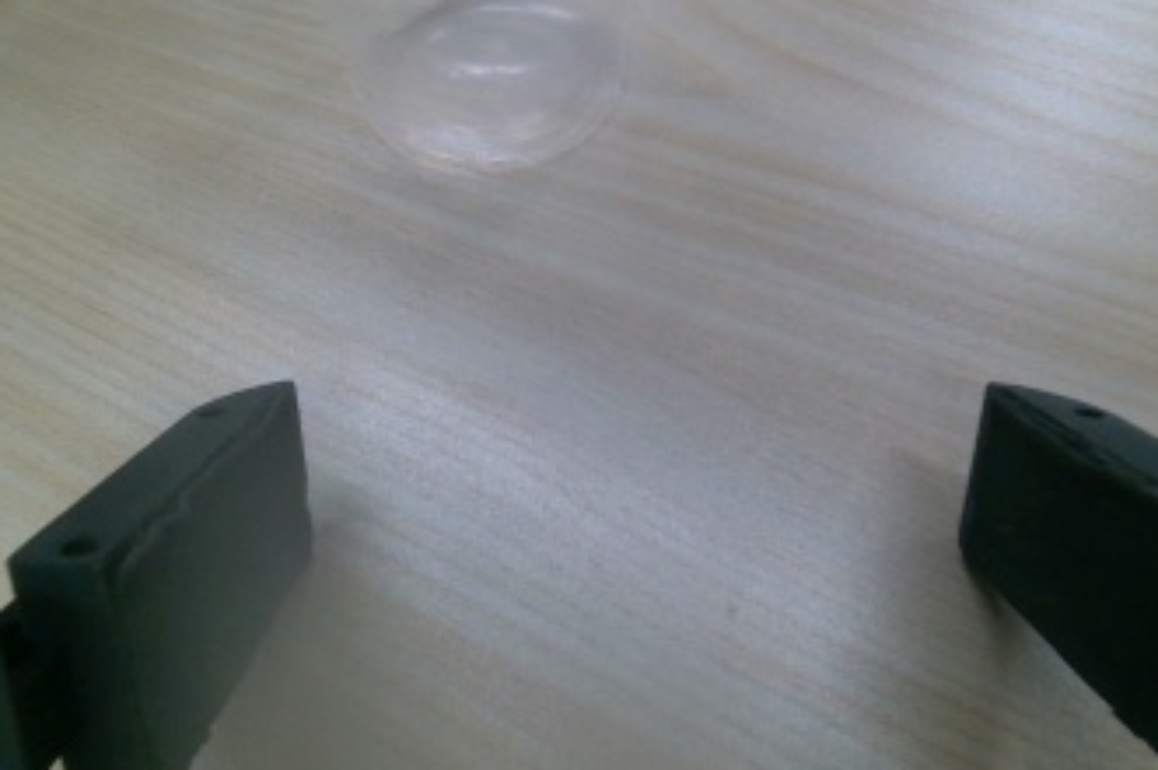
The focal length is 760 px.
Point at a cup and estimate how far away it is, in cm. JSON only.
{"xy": [491, 33], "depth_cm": 15.2}
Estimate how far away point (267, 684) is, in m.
0.096
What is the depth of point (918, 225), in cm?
13.0
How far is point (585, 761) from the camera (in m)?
0.092
